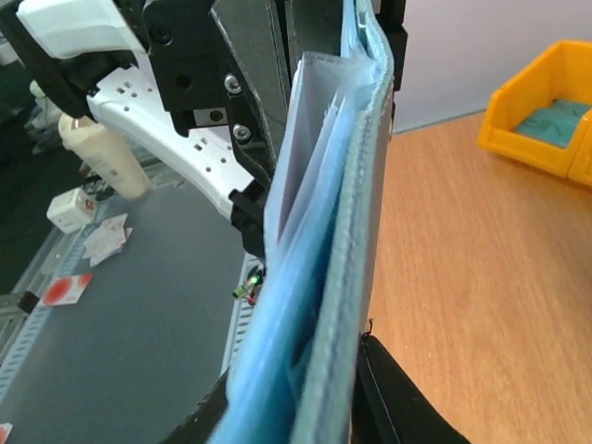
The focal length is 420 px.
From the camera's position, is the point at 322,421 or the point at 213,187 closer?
the point at 322,421

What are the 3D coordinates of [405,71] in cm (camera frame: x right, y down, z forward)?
(17.8, -24.4, 67.0)

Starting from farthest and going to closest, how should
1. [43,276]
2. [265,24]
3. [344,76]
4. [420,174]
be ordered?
[43,276] → [420,174] → [265,24] → [344,76]

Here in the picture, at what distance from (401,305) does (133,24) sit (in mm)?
363

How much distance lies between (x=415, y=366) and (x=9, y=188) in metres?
3.94

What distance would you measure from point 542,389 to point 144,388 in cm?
42.2

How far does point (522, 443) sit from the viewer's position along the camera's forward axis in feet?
1.10

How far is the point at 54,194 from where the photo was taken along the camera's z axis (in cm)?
312.1

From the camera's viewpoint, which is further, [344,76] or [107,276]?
[107,276]

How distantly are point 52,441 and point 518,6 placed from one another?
32.77 inches

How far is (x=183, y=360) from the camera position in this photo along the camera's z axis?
20.38 inches

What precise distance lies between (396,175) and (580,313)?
29.0cm

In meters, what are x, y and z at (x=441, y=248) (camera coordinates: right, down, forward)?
(0.169, 0.031, 0.487)

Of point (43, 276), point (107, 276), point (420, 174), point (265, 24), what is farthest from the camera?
point (43, 276)

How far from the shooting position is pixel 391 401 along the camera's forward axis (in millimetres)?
64

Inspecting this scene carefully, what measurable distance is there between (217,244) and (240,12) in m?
0.53

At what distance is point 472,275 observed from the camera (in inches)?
17.67

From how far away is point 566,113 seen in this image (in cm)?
53.7

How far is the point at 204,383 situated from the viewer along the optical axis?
48.4 cm

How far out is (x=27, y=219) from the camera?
9.903ft

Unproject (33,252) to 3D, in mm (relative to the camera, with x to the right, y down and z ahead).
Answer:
(-1643, 187, 2698)

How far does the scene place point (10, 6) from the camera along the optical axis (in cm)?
38.0
